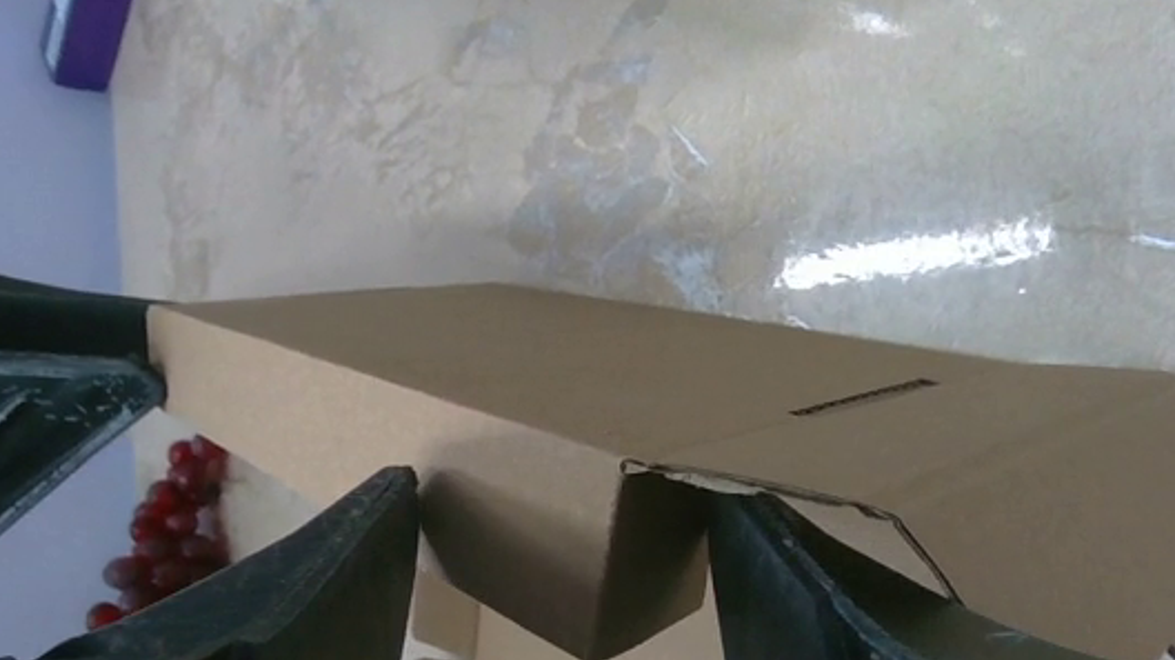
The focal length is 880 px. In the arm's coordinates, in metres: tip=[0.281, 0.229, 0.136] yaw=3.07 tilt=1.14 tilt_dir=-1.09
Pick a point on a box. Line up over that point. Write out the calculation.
Box: at (1078, 501)
Spot straight below the gripper: (558, 485)
Error right in the picture ~ 0.065 m
Error up in the picture ~ -0.001 m
Picture right, in the arm's axes = (cos(yaw), sin(yaw)) = (cos(3.07), sin(3.07)) = (-0.997, 0.072)
Picture up, in the arm's axes = (-sin(yaw), cos(yaw)) = (-0.072, -0.997)
Move = error right * picture right + error up * picture up = 0.065 * (-0.997, 0.072) + (-0.001) * (-0.072, -0.997) = (-0.065, 0.006) m
Target = tip + move = (0.281, 0.229) + (-0.065, 0.006) = (0.216, 0.235) m
Distance to move = sqrt((-0.065)**2 + 0.006**2) = 0.065 m
Already lined up (within 0.02 m)? 0.065 >= 0.02, so no
